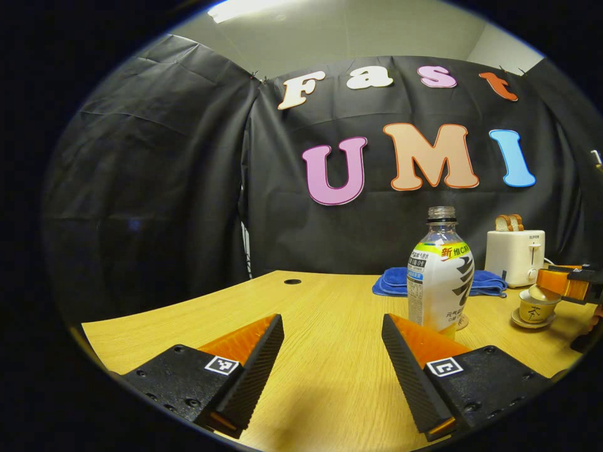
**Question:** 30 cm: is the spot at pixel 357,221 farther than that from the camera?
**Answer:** yes

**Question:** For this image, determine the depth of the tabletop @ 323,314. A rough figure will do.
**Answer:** 39 cm

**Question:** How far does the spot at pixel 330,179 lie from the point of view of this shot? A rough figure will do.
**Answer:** 89 cm

